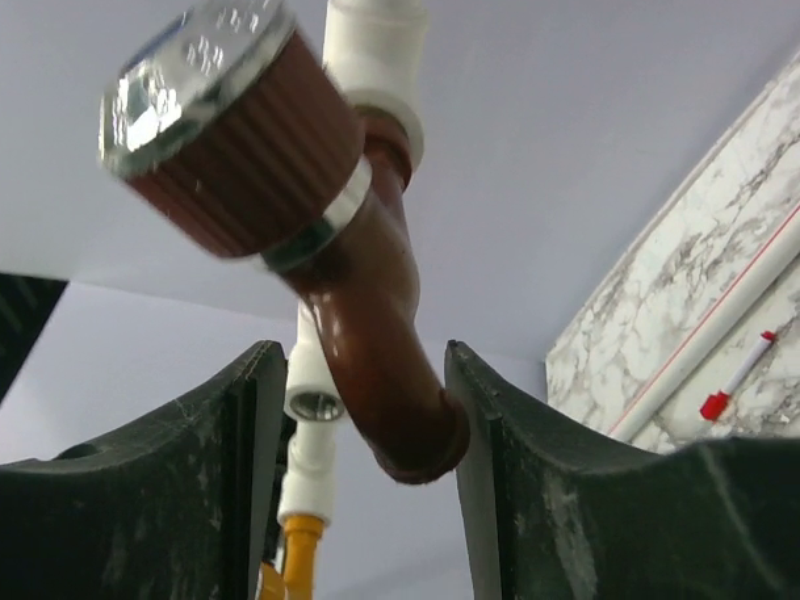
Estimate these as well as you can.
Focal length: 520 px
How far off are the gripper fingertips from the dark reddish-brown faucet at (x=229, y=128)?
8.9 cm

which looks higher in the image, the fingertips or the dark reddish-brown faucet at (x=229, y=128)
the dark reddish-brown faucet at (x=229, y=128)

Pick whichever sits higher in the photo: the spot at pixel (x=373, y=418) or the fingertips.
the fingertips

